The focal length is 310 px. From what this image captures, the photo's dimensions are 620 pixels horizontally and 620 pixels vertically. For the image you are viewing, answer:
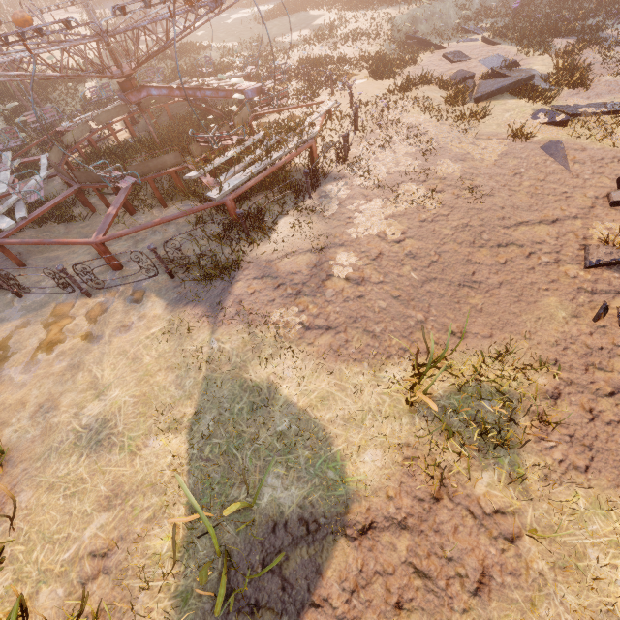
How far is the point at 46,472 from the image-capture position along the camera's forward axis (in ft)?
15.2

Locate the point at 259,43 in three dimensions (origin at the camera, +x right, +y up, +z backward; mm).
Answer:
(-3145, 16506, -19172)

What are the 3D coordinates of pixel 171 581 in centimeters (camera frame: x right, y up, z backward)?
(-160, -314, -359)

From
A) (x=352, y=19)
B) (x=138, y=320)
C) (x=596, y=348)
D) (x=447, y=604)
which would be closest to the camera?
(x=447, y=604)

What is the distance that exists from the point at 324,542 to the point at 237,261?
5.07 metres

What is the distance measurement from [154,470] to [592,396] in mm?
6262

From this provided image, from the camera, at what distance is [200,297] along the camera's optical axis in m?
6.40

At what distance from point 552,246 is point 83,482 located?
9.09 metres

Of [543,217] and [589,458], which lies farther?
[543,217]

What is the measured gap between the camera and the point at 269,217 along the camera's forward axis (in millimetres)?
7676

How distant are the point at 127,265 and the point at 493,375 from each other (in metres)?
8.29

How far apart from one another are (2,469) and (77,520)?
171 cm

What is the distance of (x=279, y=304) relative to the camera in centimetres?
599

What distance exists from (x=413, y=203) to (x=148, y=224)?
6108 mm

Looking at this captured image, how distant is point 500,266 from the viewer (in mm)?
6055

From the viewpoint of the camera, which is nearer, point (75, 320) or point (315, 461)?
point (315, 461)

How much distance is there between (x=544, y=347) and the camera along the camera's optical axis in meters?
4.92

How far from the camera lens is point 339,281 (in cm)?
607

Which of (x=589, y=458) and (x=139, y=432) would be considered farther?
(x=139, y=432)

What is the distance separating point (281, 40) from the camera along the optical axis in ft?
64.0

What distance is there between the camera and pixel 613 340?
4816 millimetres

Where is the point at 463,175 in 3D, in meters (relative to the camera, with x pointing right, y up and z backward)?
(3.79, 3.31, -7.65)

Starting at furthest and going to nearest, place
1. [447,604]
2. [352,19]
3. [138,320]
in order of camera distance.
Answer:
[352,19], [138,320], [447,604]
